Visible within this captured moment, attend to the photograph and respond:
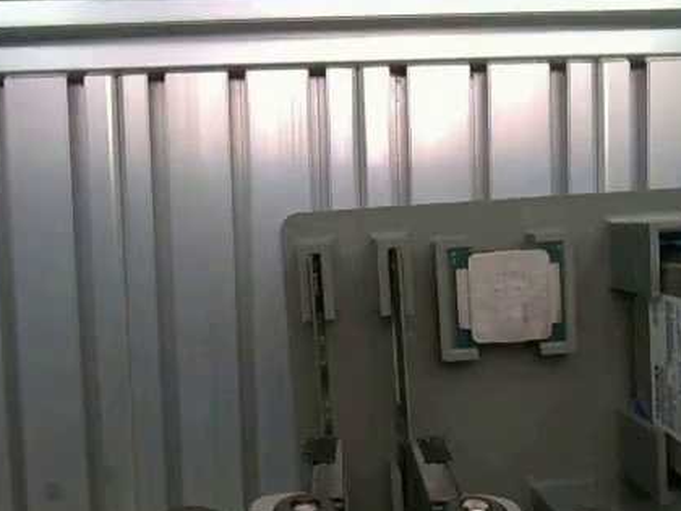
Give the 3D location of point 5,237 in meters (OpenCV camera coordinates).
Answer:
(-0.167, -0.009, 0.315)

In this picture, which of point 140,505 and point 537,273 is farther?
point 140,505

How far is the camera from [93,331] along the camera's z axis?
12.44 inches

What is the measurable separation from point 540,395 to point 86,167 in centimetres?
24.9

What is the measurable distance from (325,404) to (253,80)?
161mm

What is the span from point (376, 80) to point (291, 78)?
42 millimetres

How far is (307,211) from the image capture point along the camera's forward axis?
308 millimetres

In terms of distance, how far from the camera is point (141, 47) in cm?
31.0

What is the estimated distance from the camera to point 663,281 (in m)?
0.272

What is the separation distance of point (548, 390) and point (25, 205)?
272mm

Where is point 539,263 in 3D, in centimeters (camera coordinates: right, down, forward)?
(9.1, 0.4, 29.4)

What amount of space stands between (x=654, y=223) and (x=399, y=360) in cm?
12.6

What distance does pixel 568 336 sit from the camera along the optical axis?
0.299m

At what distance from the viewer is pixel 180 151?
313 millimetres

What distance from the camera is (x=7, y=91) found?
310mm

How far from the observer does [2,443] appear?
12.51 inches

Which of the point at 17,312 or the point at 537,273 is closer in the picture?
the point at 537,273

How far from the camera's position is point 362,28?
0.312 metres

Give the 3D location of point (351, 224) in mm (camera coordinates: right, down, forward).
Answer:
(5, -15, 306)

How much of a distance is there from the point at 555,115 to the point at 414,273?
106 millimetres
